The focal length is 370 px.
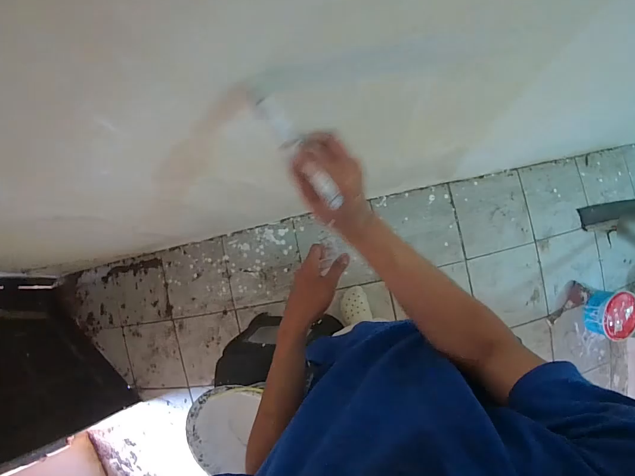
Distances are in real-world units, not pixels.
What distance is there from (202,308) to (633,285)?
188.8cm

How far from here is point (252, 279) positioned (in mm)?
1425

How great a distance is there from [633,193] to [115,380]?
8.359ft

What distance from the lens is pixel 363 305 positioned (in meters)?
1.298

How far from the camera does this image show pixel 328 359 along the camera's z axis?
19.69 inches

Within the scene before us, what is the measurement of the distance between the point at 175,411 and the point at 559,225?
5.932 feet

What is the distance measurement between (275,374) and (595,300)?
1407 mm

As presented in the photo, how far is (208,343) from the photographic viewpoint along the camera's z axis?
1443 mm

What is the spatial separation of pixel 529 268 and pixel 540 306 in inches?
6.54

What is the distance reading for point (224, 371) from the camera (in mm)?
989

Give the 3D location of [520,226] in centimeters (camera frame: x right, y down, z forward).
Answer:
(79.8, -4.0, 128.3)

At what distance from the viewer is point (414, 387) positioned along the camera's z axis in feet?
1.125

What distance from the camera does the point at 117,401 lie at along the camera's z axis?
1.432 metres

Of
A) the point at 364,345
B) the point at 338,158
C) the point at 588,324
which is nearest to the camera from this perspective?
the point at 338,158

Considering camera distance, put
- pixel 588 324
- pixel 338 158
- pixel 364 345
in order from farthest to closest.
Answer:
1. pixel 588 324
2. pixel 364 345
3. pixel 338 158

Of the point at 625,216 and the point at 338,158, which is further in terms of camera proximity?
the point at 625,216

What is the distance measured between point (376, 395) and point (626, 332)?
1.285m

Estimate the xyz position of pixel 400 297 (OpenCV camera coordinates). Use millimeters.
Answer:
(94, 68, 407)

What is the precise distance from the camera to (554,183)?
1.269 metres

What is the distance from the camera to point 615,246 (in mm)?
1193

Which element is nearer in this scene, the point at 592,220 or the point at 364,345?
the point at 364,345

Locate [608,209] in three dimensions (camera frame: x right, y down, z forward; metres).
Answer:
(1.269, -0.112, 1.226)

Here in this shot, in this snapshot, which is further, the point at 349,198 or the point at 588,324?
the point at 588,324
